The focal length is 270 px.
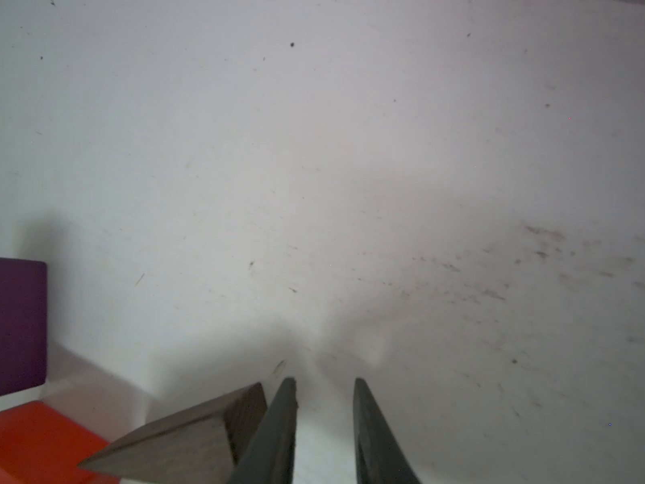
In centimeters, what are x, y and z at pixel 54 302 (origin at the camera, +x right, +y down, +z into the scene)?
(-13.8, 2.9, 13.7)

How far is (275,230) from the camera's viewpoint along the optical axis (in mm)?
122

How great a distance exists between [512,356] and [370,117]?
0.349 ft

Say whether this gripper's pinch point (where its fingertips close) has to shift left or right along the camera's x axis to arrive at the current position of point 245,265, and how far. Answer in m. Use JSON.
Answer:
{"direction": "left", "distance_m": 0.034}

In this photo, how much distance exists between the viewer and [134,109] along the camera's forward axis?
149mm

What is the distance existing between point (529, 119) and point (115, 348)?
206 mm

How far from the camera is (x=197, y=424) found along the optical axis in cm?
9.3

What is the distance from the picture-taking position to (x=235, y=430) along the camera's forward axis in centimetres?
9.3

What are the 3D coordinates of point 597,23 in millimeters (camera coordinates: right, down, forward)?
(116, -86, 115)

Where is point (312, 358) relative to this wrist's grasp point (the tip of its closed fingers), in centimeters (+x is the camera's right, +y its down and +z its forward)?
(-0.3, -0.5, 1.7)

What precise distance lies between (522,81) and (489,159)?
3.6cm

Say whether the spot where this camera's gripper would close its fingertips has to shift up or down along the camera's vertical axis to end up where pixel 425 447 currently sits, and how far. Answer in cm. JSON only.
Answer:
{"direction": "down", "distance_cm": 2.0}

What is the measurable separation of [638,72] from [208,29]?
0.655 feet

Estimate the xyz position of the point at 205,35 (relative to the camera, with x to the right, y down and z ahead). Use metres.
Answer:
(-0.065, -0.107, 0.149)

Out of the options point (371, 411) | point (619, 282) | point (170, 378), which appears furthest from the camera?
point (170, 378)

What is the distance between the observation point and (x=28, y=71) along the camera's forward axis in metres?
0.17

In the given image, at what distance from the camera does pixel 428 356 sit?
105 mm

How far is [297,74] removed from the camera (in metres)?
0.13

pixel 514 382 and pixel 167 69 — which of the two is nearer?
pixel 514 382

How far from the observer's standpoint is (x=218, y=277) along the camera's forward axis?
0.12 m

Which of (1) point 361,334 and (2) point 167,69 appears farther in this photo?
(2) point 167,69

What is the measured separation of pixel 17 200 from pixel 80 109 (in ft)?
0.20

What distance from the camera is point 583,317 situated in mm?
99

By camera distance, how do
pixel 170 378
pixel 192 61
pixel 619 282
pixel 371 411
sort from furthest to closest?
pixel 192 61, pixel 170 378, pixel 619 282, pixel 371 411

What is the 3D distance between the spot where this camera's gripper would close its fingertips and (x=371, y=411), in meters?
0.02

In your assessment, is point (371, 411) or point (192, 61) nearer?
point (371, 411)

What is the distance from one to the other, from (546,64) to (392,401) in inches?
5.68
